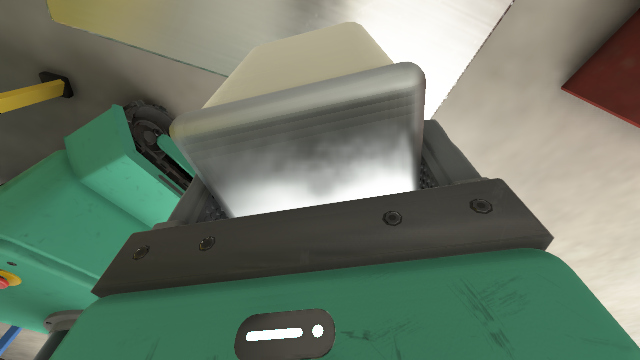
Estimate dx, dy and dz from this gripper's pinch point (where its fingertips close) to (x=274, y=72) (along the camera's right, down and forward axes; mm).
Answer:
(-18, -17, -43)

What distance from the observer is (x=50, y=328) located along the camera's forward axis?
0.383 metres

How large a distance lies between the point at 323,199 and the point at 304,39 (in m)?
0.105

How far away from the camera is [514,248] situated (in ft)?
0.165

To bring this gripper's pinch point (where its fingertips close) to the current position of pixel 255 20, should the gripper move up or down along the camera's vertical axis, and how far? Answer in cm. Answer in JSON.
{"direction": "up", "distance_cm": 13.5}

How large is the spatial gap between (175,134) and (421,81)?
8.4 cm

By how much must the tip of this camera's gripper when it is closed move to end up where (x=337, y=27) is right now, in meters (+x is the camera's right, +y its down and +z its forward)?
(0.014, -0.066, 0.004)

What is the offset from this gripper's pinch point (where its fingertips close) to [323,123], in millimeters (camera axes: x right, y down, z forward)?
(4, 12, -68)

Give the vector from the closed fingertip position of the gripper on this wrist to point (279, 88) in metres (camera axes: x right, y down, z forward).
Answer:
(-0.013, -0.003, -0.061)

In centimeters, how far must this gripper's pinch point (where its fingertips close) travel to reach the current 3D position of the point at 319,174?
6.1

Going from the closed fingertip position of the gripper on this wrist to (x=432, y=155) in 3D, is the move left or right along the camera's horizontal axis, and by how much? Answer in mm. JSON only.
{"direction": "right", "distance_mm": 46}

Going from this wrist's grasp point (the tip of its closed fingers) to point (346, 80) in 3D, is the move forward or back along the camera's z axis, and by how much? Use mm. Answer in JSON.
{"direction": "back", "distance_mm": 72}

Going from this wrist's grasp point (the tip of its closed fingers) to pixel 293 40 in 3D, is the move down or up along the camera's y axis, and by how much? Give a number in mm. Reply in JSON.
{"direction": "up", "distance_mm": 58}

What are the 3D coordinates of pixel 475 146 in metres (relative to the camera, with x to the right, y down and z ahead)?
(0.292, -0.063, 0.450)

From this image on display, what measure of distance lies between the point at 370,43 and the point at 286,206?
0.277 ft

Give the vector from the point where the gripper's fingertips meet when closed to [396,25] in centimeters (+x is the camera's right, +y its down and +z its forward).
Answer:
(8.3, -13.2, 10.4)

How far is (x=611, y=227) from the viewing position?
0.614 m

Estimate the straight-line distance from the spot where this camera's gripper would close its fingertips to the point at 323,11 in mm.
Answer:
171

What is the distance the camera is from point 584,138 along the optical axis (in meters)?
0.439

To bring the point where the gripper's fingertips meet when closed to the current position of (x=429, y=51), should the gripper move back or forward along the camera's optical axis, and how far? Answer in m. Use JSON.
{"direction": "forward", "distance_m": 0.121}
